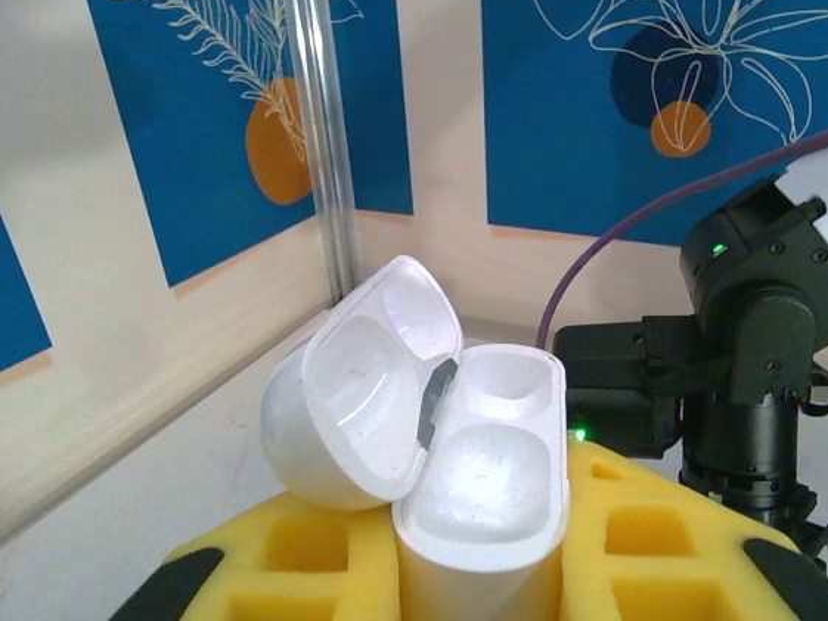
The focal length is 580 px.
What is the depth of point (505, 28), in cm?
65.8
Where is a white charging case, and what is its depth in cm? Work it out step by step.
Pixel: (480, 480)
Opposite edges: (327, 320), (544, 558)
Apparent size = √((544 − 327)² + (558 − 320)²) = 322 px
Real size ≈ 3.7 cm
Distance from the camera = focal length × real size / apparent size = 580 × 3.7 / 322 = 6.7 cm
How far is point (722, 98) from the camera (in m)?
0.592
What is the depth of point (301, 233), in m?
0.812
